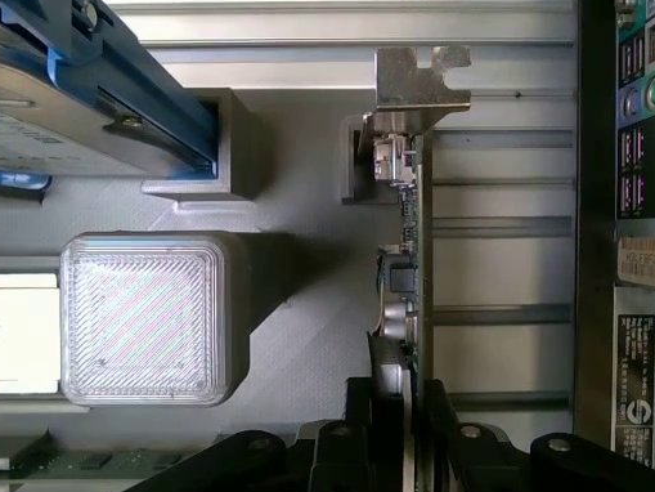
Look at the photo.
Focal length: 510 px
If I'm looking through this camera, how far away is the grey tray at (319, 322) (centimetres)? Depth: 22.4 cm.
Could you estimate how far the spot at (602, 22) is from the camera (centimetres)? Its depth is about 20.1 cm.
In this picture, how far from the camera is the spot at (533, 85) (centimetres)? The depth is 22.2 cm.
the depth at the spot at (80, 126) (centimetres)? Close to 13.4 cm.
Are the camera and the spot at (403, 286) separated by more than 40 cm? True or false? false
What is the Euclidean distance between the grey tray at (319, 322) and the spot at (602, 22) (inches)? Estimated: 6.9 in.
